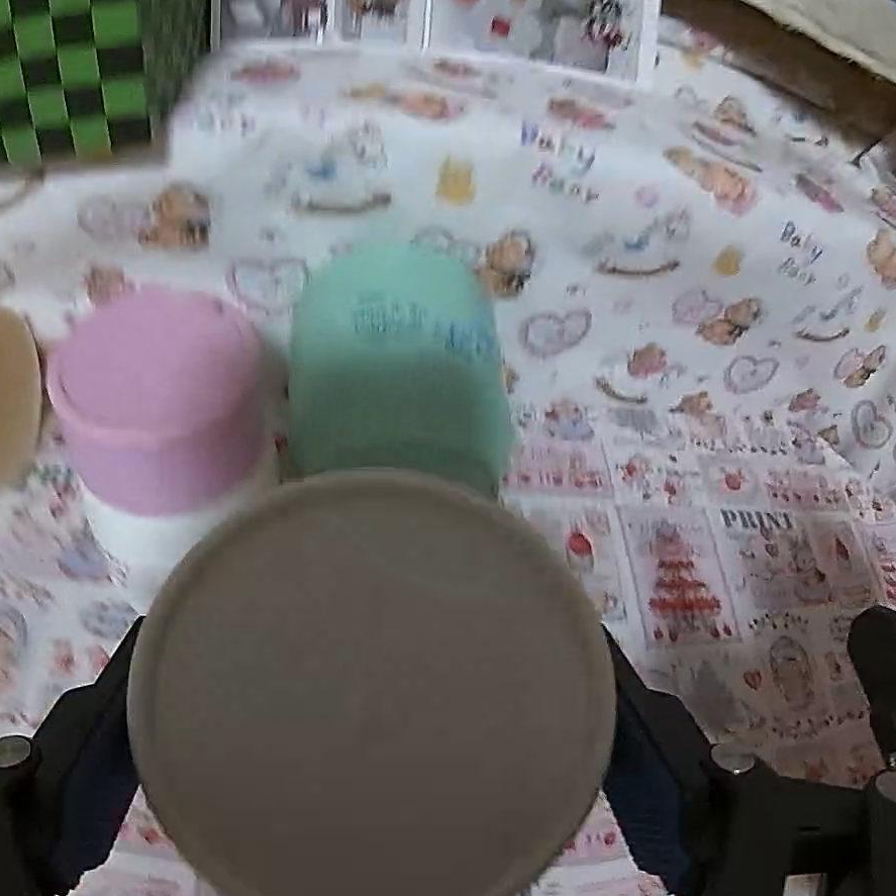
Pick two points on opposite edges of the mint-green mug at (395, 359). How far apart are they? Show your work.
Actual span ≈ 8.1 cm
Opposite edges: (287, 348), (502, 370)
Span in the image = √((502 - 287)² + (370 - 348)²) = 216 px
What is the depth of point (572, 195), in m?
0.215
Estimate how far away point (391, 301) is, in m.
0.221
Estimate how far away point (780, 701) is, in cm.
22.2
